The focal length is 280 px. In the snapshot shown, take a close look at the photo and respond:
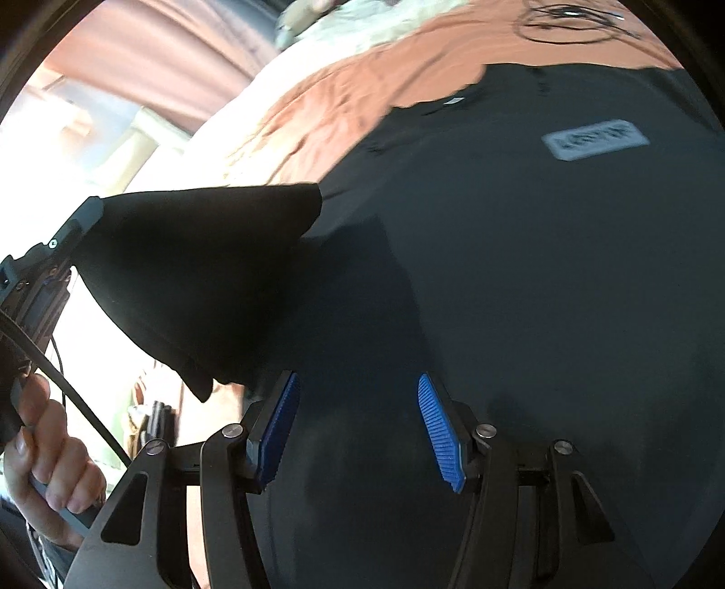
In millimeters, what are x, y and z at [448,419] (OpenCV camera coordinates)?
(28, 37, 80)

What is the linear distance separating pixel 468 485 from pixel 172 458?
8.3 centimetres

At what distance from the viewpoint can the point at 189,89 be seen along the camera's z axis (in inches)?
34.66

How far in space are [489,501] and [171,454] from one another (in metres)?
0.085

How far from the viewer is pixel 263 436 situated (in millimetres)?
69

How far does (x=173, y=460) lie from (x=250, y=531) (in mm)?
33

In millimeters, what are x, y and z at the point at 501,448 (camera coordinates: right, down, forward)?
(40, 41, 63)

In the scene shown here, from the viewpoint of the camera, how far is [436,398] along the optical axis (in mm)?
93

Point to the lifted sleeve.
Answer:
(195, 271)

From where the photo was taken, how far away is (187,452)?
62 millimetres

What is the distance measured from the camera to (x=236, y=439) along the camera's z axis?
67mm

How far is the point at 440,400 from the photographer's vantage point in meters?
0.091

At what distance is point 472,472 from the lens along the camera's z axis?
6.2 cm

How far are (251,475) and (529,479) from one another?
2.95 inches

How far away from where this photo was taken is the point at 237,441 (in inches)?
2.61
